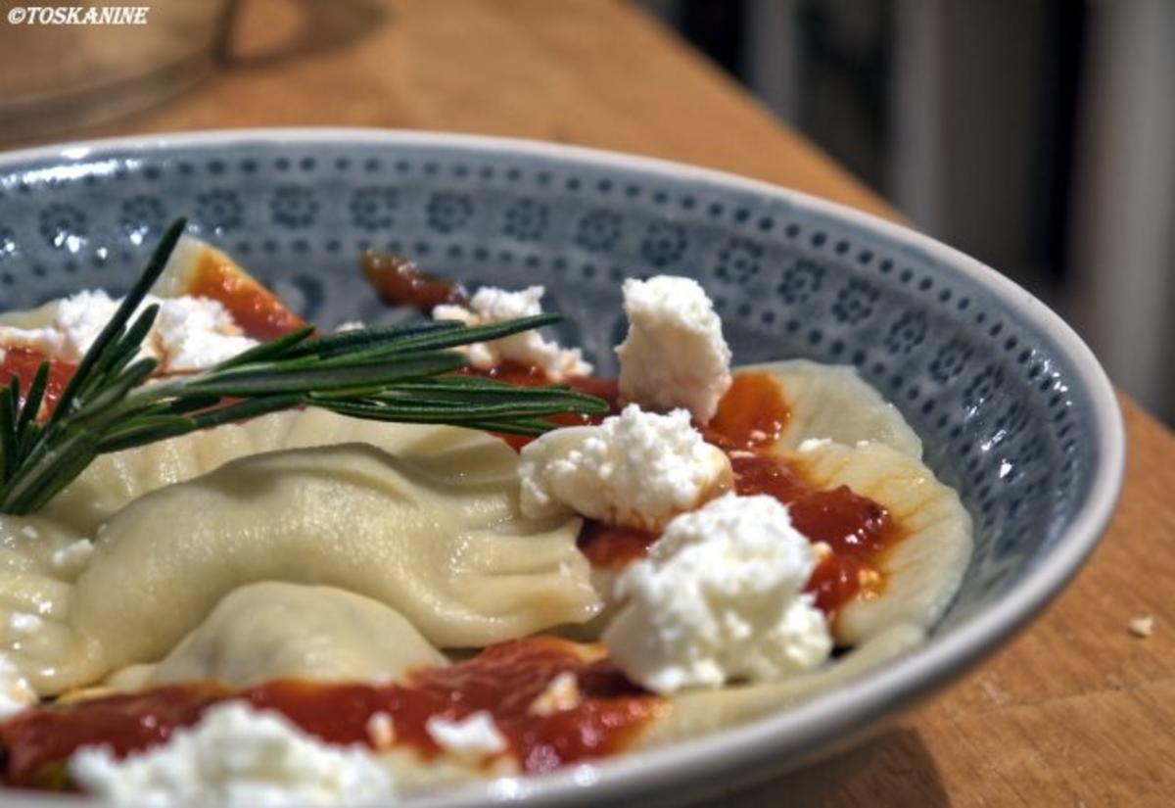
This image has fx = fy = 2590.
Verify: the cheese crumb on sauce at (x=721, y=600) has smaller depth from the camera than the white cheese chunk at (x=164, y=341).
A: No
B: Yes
B
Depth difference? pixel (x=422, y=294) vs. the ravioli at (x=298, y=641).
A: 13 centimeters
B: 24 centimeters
A
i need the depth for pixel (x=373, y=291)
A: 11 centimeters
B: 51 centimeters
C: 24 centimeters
B
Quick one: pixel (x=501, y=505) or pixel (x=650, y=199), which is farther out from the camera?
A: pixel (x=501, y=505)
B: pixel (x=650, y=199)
B
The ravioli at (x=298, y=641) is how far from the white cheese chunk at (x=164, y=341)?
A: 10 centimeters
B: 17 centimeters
A
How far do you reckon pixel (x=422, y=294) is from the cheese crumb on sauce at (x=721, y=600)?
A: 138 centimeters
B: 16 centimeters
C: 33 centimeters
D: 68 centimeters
B
